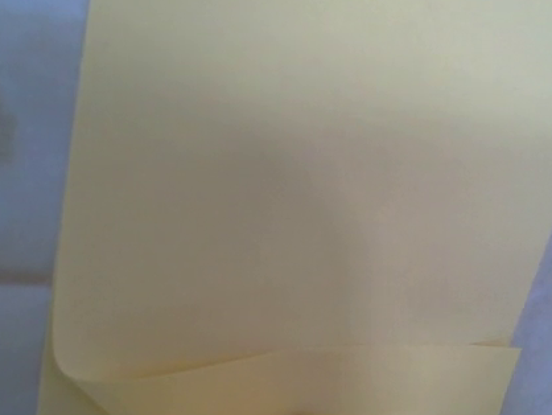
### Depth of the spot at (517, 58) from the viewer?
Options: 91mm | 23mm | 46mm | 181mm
91mm

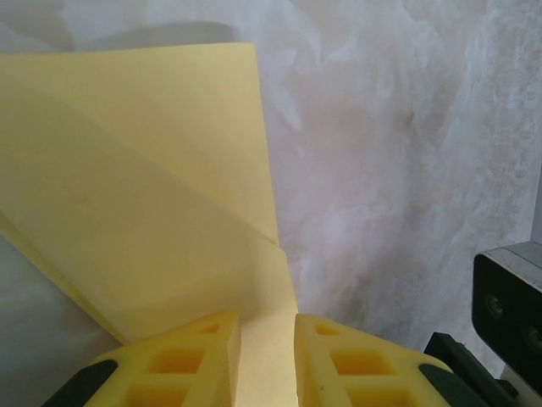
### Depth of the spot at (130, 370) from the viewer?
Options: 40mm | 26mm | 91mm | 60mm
60mm

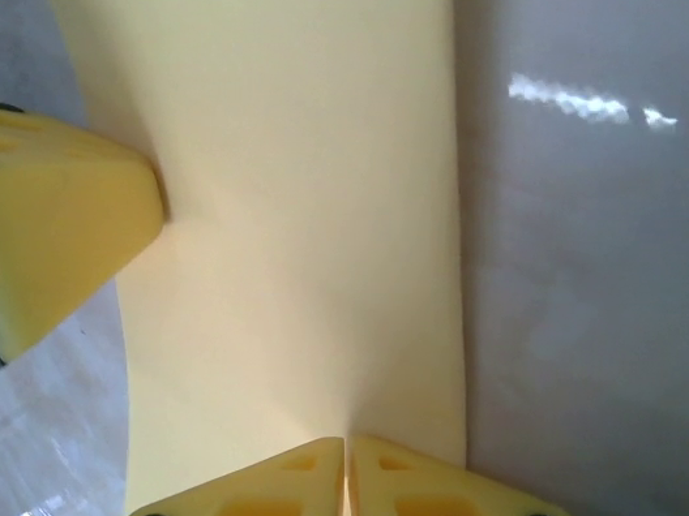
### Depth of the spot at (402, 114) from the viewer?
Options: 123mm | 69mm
69mm

